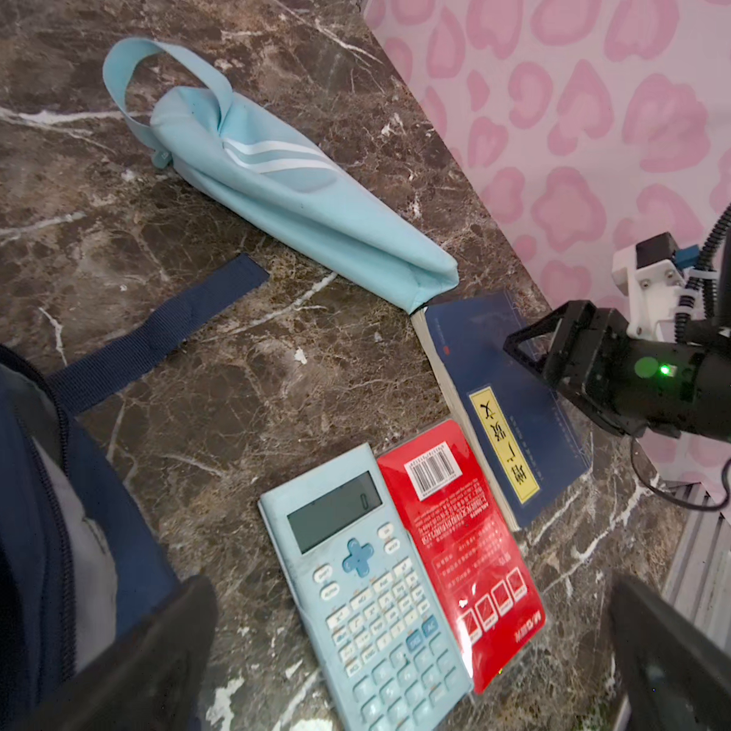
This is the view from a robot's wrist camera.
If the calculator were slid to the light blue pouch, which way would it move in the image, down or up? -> Up.
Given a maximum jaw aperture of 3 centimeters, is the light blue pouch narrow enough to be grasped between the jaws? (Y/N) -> N.
